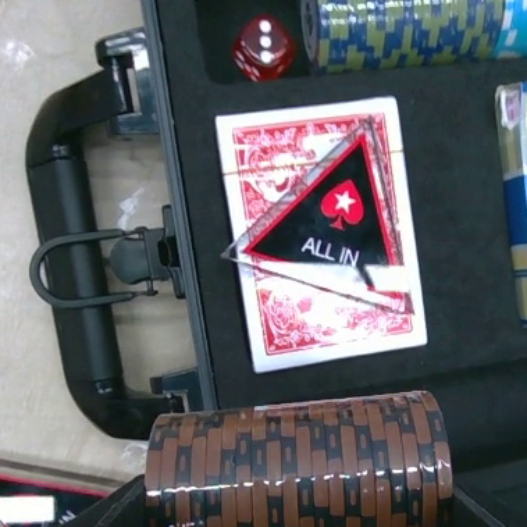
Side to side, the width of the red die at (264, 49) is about 2.1 centimetres.
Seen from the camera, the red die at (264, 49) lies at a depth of 21.8 centimetres.
